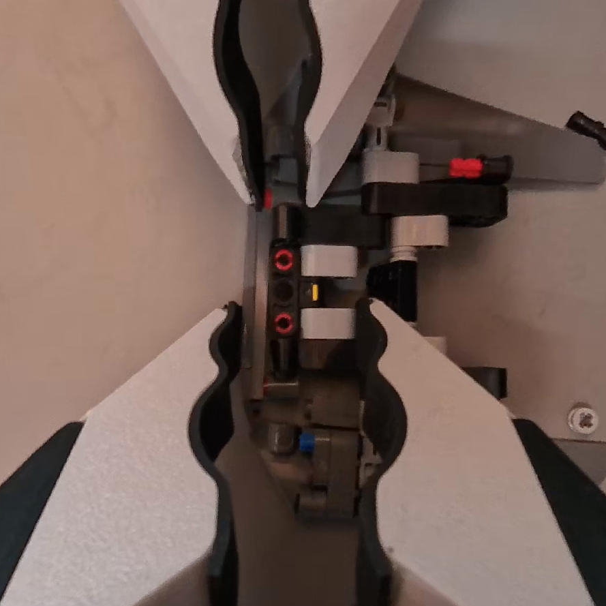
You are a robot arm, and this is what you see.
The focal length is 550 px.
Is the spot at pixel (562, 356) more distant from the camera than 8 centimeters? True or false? true
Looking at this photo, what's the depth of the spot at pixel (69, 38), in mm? I'd say 170 millimeters.
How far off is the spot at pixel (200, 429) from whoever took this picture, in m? I'd estimate 0.093 meters.
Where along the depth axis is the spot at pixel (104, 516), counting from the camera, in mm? 73 millimeters, roughly.
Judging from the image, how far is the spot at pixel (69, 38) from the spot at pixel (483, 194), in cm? Roughly 12.7 centimeters in a straight line.
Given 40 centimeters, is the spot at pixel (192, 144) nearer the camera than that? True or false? true
